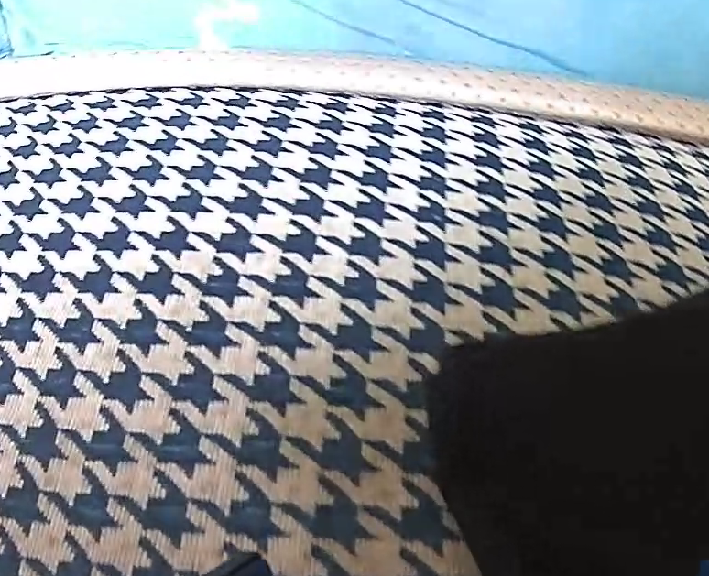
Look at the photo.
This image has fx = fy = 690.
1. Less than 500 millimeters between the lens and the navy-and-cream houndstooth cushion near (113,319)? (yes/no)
Yes.
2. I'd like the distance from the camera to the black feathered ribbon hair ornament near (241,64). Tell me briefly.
I don't see any black feathered ribbon hair ornament in this image.
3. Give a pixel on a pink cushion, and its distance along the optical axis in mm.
No pink cushion in view, so I can't say.
